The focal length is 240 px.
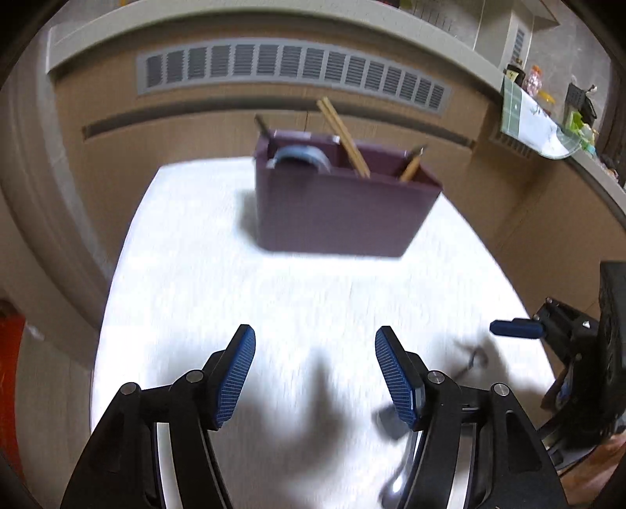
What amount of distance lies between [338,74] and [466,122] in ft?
1.088

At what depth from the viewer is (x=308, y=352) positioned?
0.175 m

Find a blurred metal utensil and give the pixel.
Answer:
(396,485)

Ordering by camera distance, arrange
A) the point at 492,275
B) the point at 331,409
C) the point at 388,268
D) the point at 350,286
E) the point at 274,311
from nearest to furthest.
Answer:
the point at 331,409, the point at 274,311, the point at 350,286, the point at 388,268, the point at 492,275

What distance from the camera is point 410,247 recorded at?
28.2 centimetres

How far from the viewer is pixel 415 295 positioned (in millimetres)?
231

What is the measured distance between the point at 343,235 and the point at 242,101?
293 mm

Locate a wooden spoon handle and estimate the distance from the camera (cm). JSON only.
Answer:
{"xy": [411, 166], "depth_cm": 24.2}

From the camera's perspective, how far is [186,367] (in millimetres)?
147

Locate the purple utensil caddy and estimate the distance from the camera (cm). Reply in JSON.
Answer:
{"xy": [336, 212], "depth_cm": 21.6}

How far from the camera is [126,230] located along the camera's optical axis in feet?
1.391

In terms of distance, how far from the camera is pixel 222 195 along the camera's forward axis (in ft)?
0.947

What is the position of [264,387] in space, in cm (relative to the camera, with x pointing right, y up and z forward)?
(-3.5, -8.6, 15.1)

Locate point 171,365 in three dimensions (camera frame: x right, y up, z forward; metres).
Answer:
(-0.106, -0.075, 0.144)

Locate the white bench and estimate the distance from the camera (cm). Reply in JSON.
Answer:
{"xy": [195, 274], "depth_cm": 20.3}

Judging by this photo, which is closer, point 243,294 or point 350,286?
point 243,294

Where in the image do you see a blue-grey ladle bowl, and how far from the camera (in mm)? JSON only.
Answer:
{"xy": [301, 157], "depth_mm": 176}

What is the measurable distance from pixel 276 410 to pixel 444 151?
592 millimetres

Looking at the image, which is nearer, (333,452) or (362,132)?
(333,452)

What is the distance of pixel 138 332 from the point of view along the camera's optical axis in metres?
0.153

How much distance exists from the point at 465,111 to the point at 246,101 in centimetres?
46.9

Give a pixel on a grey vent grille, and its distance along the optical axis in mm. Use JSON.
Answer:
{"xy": [293, 71], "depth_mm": 293}

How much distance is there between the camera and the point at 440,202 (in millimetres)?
390
